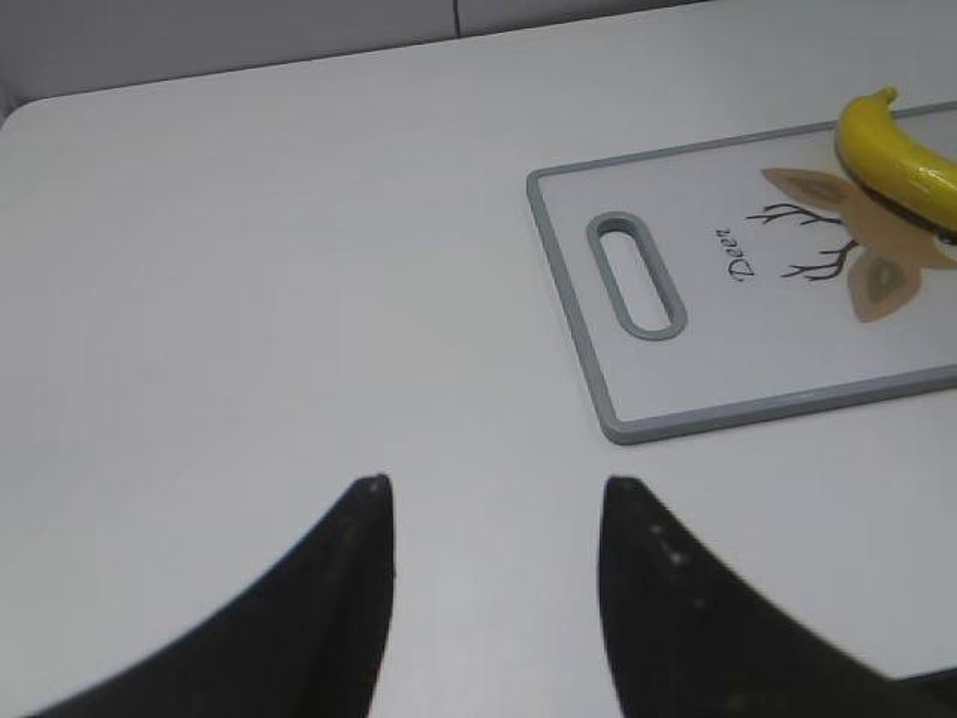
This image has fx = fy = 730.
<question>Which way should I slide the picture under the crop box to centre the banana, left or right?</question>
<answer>left</answer>
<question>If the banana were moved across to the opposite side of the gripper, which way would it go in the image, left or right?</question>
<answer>left</answer>
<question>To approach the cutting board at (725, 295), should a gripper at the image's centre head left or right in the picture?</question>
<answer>right</answer>
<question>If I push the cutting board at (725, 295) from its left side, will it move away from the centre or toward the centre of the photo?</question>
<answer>away from the centre</answer>
